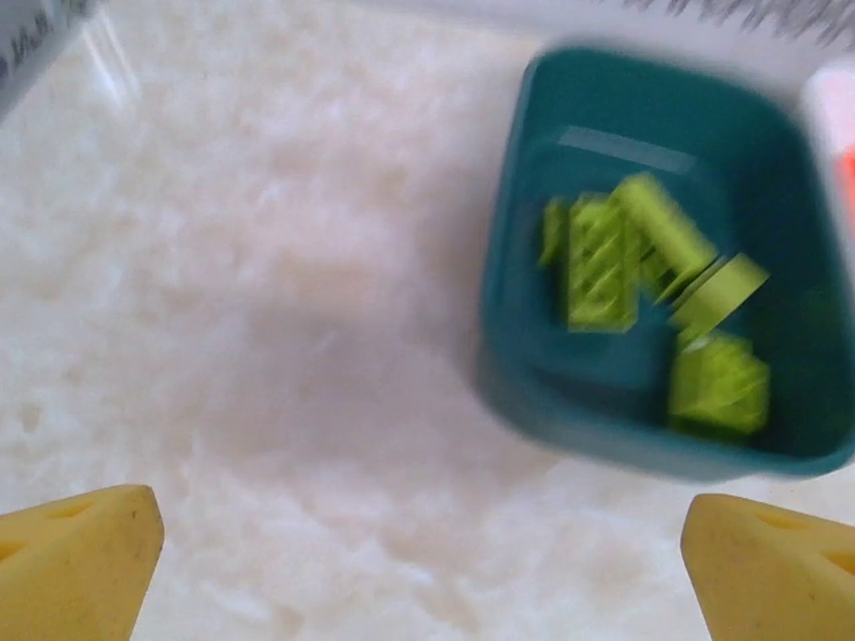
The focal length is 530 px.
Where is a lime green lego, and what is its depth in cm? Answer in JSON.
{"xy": [677, 253], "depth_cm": 27.5}
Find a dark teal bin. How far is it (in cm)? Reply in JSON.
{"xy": [604, 116], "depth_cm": 33.0}
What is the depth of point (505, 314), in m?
0.283
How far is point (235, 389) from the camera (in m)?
0.251
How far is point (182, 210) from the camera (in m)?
0.301
